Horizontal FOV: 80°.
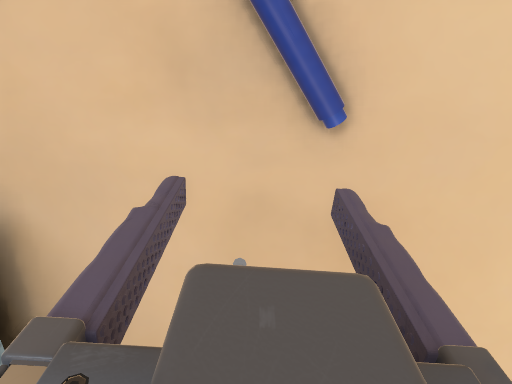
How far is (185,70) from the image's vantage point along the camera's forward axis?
0.682ft

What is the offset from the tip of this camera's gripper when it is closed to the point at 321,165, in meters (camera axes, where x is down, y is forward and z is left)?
(-0.023, 0.067, -0.048)

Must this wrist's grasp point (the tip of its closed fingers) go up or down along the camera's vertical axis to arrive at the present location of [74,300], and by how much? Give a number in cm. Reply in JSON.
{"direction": "down", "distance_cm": 2.6}

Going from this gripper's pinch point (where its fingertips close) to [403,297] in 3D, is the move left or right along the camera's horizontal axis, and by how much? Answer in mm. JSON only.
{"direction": "right", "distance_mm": 43}

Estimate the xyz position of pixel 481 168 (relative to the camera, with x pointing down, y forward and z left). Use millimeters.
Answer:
(-18, 235, -174)

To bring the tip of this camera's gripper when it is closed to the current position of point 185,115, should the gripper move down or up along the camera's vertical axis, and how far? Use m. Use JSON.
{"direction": "up", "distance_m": 0.058}

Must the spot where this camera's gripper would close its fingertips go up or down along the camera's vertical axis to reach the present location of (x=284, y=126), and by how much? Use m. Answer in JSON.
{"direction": "up", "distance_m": 0.050}

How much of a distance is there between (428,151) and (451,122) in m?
0.025

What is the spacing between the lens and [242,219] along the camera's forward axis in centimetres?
25.7

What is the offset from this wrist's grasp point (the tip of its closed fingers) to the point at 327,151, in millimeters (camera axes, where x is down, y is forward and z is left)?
(-33, 62, -52)

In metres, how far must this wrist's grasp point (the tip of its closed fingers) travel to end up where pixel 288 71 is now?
0.095

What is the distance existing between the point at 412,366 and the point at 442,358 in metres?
0.051

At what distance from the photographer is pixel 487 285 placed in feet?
0.931

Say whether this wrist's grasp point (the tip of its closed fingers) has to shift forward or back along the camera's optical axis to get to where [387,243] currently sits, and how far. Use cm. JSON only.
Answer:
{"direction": "back", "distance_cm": 5.1}

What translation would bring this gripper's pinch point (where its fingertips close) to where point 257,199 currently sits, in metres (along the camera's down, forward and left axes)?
(0.004, 0.080, 0.001)

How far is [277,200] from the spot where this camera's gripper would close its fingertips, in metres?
0.082

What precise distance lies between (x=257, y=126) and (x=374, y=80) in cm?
8.6

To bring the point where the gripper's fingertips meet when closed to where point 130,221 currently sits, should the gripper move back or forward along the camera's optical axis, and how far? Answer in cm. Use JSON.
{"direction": "back", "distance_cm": 5.0}

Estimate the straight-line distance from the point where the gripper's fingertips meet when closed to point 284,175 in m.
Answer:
0.075

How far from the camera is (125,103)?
218mm
